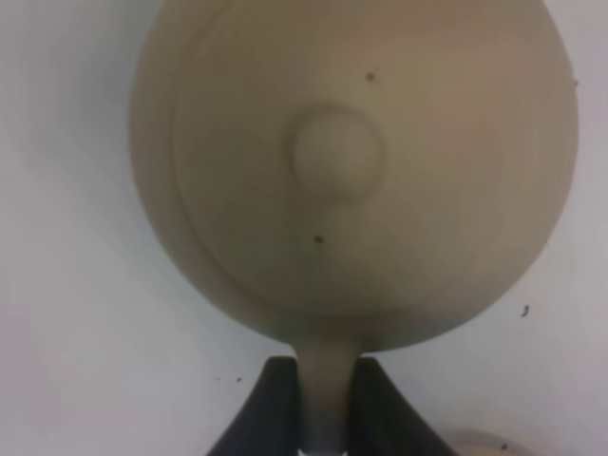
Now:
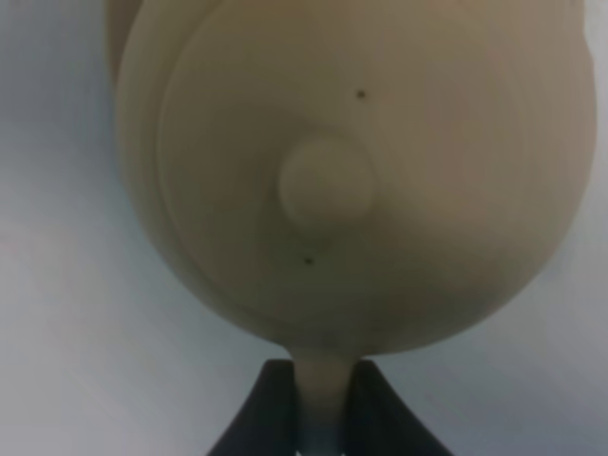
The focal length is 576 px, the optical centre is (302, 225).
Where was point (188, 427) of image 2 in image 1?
out of view
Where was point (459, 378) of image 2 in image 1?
out of view
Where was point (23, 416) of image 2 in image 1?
out of view
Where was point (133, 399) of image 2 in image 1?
out of view
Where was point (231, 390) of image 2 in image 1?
out of view
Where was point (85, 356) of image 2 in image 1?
out of view
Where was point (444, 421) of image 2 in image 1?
out of view
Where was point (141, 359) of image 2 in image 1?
out of view
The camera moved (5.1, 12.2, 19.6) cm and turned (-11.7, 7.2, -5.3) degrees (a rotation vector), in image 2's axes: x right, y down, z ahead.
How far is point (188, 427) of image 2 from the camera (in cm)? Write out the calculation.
In image 1: out of view, so can't triangulate
Estimated depth ≈ 20.6 cm
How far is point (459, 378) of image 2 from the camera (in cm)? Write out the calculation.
In image 1: out of view, so can't triangulate
Estimated depth ≈ 17.8 cm
